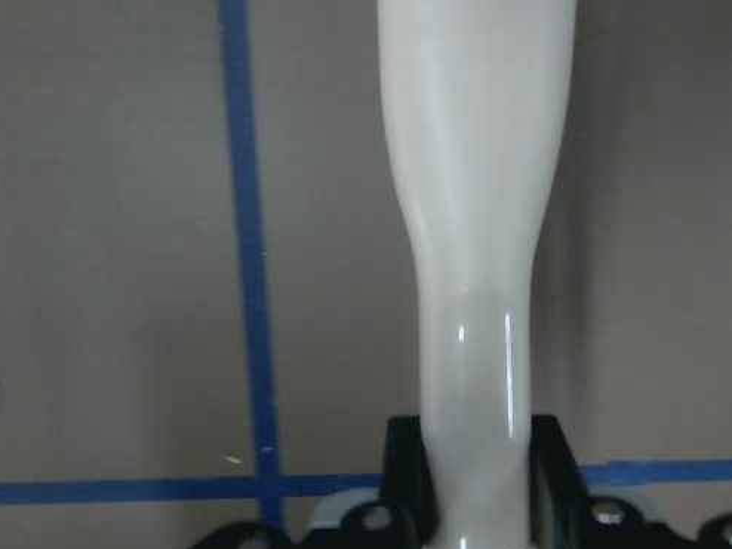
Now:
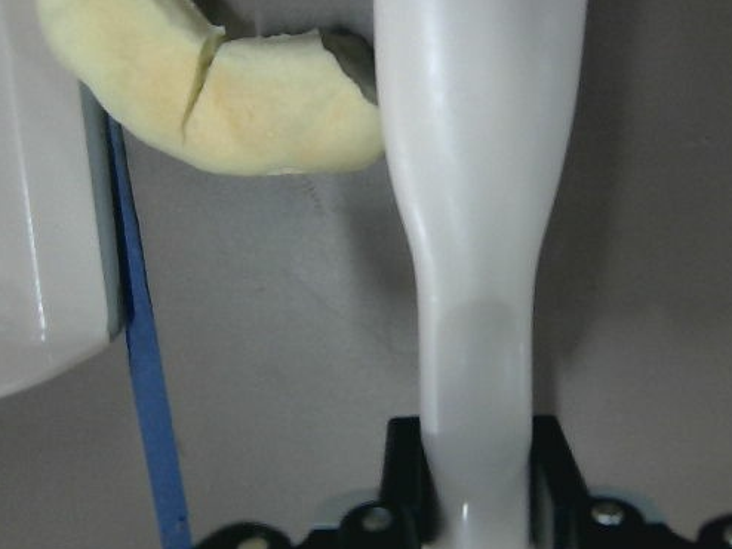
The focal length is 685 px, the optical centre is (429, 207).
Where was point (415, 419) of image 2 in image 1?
on the gripper
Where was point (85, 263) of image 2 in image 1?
out of view
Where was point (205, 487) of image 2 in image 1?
out of view
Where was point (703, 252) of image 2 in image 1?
[12, 140]
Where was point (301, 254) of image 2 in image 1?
out of view
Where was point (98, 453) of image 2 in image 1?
out of view
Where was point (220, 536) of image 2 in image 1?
on the gripper
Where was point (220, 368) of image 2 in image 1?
out of view
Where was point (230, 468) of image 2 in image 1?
out of view
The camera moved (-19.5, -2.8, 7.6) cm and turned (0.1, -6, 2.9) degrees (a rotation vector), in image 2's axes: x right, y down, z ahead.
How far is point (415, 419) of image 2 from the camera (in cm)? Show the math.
Match in image 1: it moves with the camera, so can't triangulate
Depth ≈ 15.5 cm
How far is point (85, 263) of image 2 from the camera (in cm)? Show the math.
Match in image 1: out of view, so can't triangulate
Depth ≈ 18.6 cm
